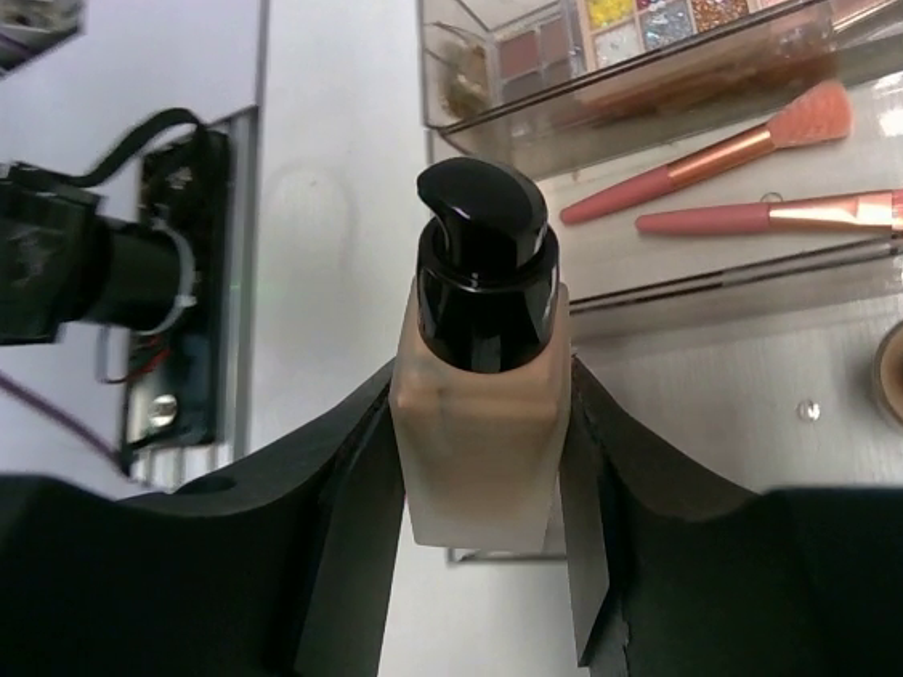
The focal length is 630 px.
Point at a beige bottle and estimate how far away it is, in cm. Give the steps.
Position in the image: (478, 400)
Edges: (397, 349), (570, 360)
Span in pixels = sqrt((570 - 397)^2 + (360 - 349)^2) = 173 px
True span ≈ 3.1 cm
Distance = focal length * true span / span in pixels = 630 * 3.1 / 173 = 11.3 cm
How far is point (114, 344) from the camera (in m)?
0.424
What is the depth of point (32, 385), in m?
0.463
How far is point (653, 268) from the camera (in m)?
0.256
